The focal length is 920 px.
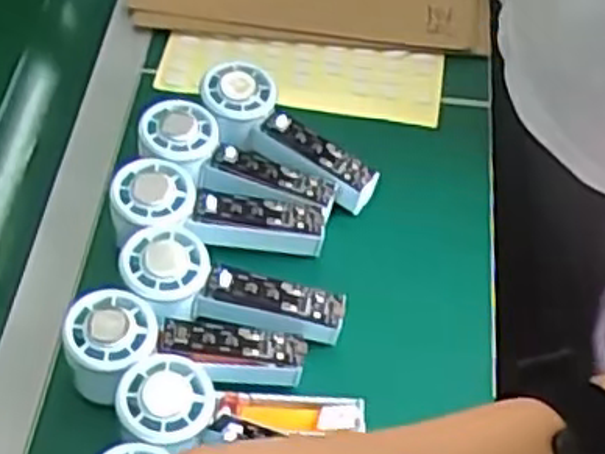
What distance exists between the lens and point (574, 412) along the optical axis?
27.1 cm

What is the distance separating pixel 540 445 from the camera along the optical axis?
0.26 meters

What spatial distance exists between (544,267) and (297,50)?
289 mm

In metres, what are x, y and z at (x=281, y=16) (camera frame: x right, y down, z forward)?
(-0.018, -0.178, 0.782)

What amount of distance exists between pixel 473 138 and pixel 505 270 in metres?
0.15

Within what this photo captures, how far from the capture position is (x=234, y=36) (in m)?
0.78

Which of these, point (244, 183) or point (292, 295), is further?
point (244, 183)

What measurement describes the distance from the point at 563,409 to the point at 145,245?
0.37 m

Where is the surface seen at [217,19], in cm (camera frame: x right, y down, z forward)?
(-7.2, -17.5, 78.0)

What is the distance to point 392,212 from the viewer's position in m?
0.76

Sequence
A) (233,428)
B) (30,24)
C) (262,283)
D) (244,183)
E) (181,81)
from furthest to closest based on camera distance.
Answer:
(30,24) → (181,81) → (244,183) → (262,283) → (233,428)

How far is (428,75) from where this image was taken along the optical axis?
77.0 centimetres

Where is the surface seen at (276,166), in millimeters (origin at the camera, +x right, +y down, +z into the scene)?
(-19, -44, 663)

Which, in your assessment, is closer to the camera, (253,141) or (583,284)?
(253,141)

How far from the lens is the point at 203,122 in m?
0.66

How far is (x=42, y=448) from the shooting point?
603 millimetres

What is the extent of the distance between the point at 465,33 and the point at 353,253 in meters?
0.21

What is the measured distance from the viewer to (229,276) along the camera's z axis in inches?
23.08

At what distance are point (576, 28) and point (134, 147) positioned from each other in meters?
0.32

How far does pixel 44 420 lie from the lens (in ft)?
1.99

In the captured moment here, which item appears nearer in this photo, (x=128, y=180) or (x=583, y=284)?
(x=128, y=180)

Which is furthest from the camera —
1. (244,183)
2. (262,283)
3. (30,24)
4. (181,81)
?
(30,24)

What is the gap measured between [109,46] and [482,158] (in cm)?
32.0
